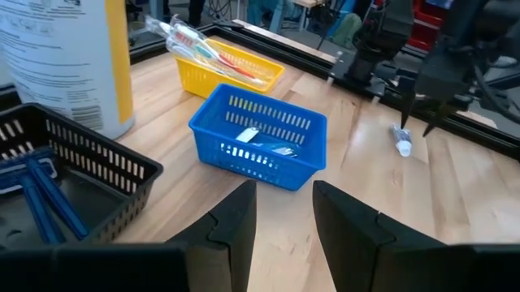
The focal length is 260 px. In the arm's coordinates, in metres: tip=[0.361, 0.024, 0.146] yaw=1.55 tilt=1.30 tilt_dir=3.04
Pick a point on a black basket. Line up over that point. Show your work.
Black basket: pixel (107, 174)
Spot straight below the gripper: below the image
Gap right in the image ≈ -0.131 m
Gap up in the image ≈ 0.111 m
Image right, in the arm's axes = (cos(yaw), sin(yaw)) = (cos(1.55), sin(1.55)) = (0.021, 1.000)
Image up, in the arm's axes = (-sin(yaw), cos(yaw)) = (-1.000, 0.021)
Move = gap right × image right + gap up × image up = -0.131 × (0.021, 1.000) + 0.111 × (-1.000, 0.021) = (-0.114, -0.129) m
Goal = tip + move = (0.361, 0.024) + (-0.114, -0.129) = (0.247, -0.105) m
Length of the move = √((-0.114)² + (-0.129)²) = 0.172 m
Lined up before the move (within 0.02 m)? 0.172 ≥ 0.02, so no
